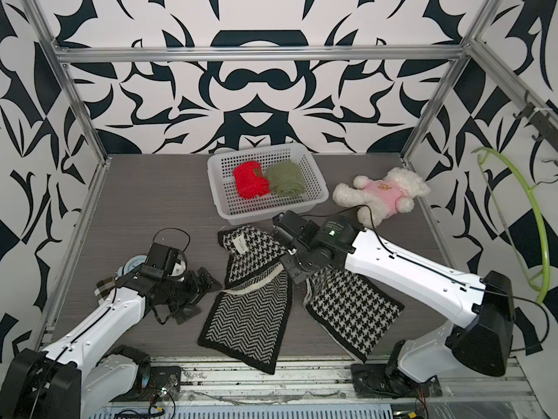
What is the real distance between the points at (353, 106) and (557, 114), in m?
0.54
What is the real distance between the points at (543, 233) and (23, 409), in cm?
95.3
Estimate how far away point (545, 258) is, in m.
0.65
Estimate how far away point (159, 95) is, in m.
1.06
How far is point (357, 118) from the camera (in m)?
1.14
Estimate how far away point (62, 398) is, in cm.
39.9
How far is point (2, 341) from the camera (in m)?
0.76
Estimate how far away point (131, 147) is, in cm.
122.4
